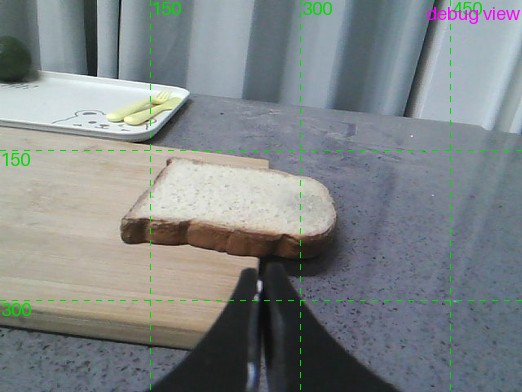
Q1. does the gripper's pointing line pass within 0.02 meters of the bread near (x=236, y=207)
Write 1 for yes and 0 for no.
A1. 0

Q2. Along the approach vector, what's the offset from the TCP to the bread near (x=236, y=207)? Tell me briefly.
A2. Around 0.159 meters forward.

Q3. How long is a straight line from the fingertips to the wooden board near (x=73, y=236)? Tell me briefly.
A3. 0.185 meters in a straight line.

